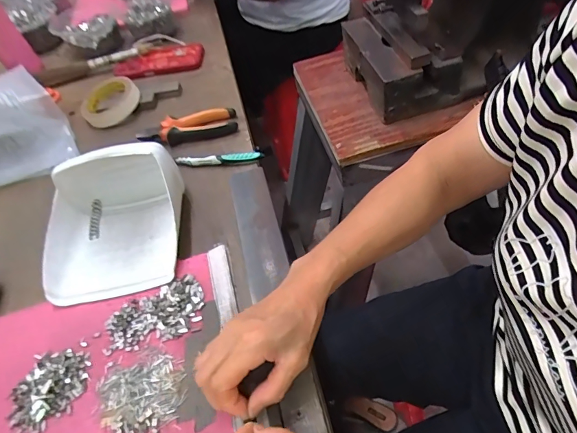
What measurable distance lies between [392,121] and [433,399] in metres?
0.42

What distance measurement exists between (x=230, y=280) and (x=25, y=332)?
222mm

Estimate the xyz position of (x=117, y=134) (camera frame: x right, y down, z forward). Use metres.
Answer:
(-0.292, -0.142, 0.704)

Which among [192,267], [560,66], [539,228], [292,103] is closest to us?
[560,66]

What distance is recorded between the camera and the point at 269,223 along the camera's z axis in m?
0.49

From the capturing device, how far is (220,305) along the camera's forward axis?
42.8 cm

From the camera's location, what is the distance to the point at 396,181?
41.5 cm

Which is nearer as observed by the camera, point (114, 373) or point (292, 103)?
point (114, 373)

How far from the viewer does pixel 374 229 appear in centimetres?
38.5

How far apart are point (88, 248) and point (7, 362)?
0.473 feet

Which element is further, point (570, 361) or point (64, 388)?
point (64, 388)

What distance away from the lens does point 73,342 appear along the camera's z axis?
1.404 ft

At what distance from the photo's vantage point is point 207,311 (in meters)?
0.42

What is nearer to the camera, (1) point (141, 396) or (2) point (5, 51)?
(1) point (141, 396)

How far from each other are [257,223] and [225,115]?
231 mm

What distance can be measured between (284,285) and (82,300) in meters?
0.25

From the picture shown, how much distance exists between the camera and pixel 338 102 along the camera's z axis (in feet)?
2.24

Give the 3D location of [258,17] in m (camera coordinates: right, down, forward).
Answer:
(-0.080, -0.550, 1.095)

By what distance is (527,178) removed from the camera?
11.94 inches

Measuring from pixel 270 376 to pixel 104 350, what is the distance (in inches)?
7.62

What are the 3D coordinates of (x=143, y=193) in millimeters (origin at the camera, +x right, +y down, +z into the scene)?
(-196, -31, 551)

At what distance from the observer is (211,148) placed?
60.2 cm

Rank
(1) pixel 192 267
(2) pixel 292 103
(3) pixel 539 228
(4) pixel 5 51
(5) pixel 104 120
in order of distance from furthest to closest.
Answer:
1. (2) pixel 292 103
2. (4) pixel 5 51
3. (5) pixel 104 120
4. (1) pixel 192 267
5. (3) pixel 539 228
